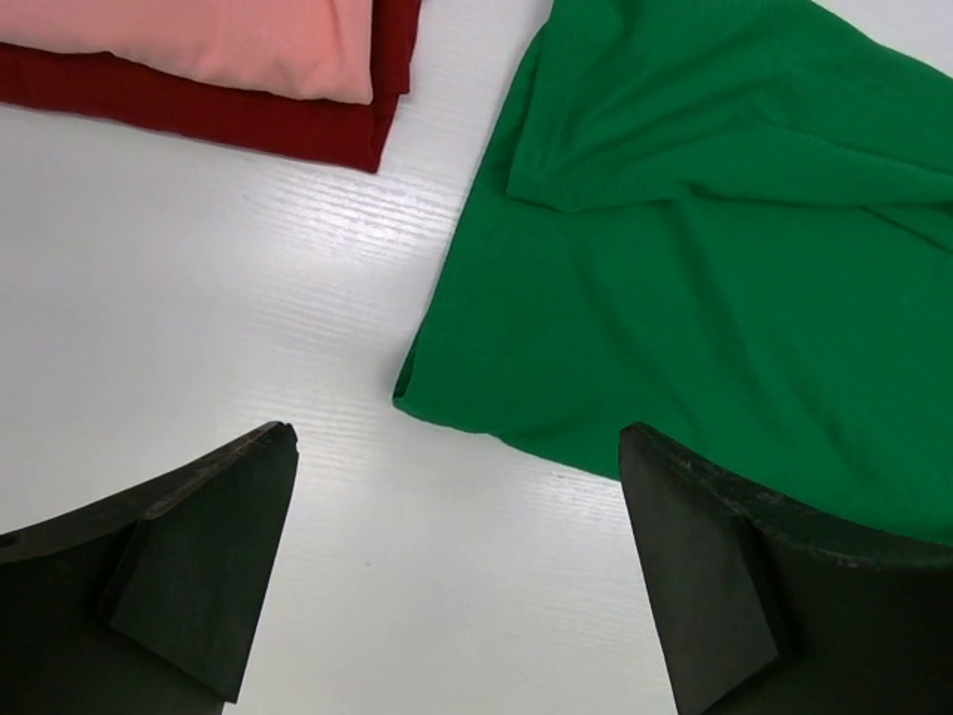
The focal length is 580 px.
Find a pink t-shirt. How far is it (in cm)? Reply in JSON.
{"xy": [289, 48], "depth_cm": 25.5}
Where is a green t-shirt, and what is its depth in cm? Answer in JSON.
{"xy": [703, 246], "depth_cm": 31.9}
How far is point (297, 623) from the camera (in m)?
0.35
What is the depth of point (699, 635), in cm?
9.8
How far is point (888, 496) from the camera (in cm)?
35.7
